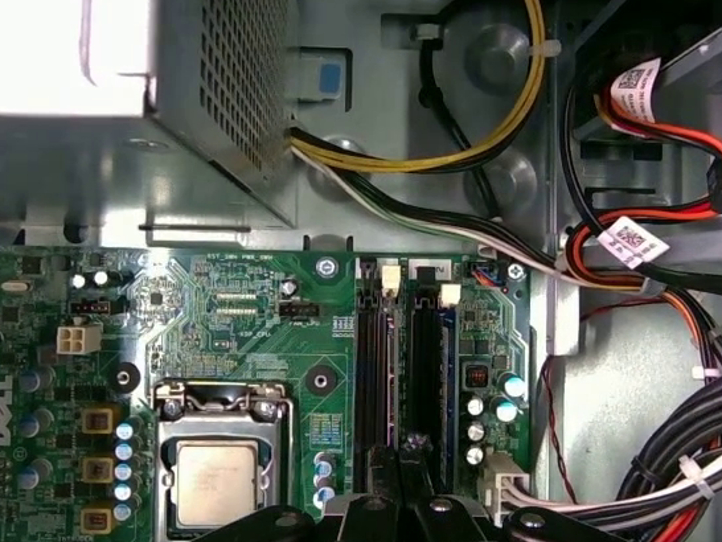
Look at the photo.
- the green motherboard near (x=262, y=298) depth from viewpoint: 8.0 inches
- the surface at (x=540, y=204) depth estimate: 8.4 inches
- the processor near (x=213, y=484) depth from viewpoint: 7.7 inches
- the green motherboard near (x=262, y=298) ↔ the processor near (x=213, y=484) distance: 2.8 inches
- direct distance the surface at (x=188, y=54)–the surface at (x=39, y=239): 6.7 inches
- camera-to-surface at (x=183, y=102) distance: 2.8 inches
